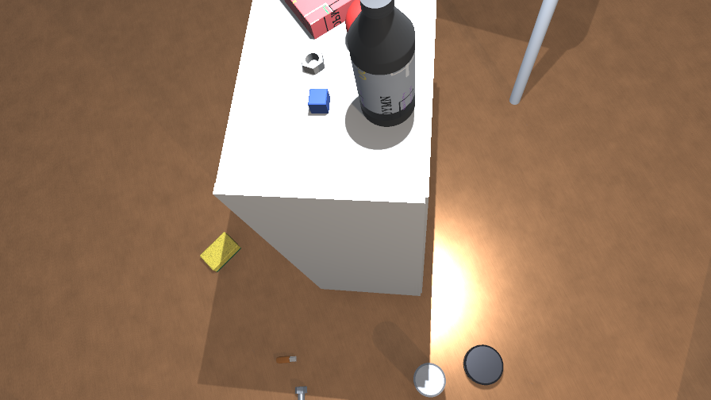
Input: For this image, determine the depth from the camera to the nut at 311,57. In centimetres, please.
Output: 59.4
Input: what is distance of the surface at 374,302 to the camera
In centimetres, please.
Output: 114.8
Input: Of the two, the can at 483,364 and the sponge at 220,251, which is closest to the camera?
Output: can
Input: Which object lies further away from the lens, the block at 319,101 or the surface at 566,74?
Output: surface at 566,74
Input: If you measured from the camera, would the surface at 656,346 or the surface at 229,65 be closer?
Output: surface at 656,346
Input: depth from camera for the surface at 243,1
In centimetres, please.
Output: 152.9
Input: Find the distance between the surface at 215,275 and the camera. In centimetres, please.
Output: 122.2
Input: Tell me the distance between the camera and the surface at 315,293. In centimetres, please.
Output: 117.4
